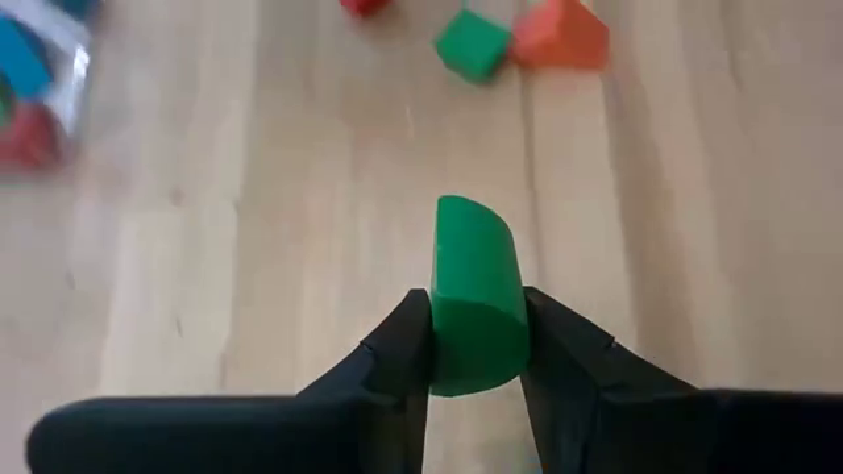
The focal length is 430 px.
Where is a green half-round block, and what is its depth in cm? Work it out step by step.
Location: (474, 282)
Endpoints: (430, 296), (523, 296)
Size in the image = 523 - 430 = 93 px
True size ≈ 2.0 cm
Depth = focal length × true size / size in the image = 430 × 2.0 / 93 = 9.2 cm
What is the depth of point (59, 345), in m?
0.286
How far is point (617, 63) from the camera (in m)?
0.255
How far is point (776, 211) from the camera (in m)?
0.218
